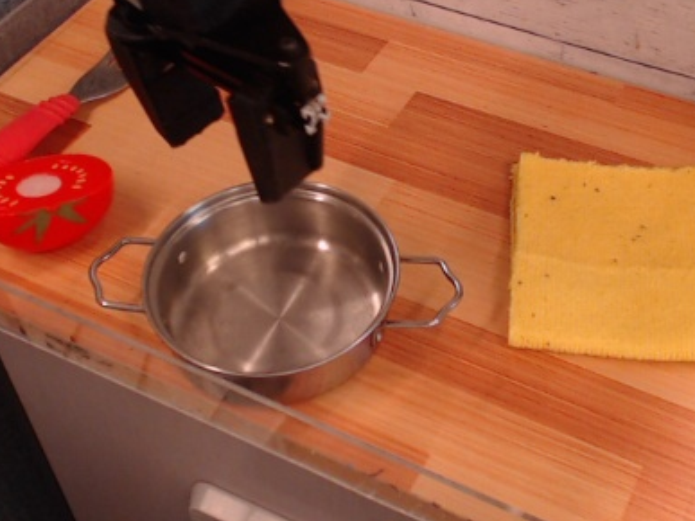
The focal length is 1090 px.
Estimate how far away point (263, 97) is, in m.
0.33
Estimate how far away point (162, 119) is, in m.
0.40
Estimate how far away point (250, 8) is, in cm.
34.1
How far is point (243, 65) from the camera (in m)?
0.35
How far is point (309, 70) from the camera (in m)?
0.34
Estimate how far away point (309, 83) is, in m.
0.34
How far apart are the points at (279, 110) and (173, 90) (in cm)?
7.0
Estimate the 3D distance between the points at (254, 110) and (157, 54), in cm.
6.7
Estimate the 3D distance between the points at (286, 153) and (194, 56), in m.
0.04
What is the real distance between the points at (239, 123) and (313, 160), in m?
0.04
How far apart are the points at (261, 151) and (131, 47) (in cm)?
6.5
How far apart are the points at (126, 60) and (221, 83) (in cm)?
4.2
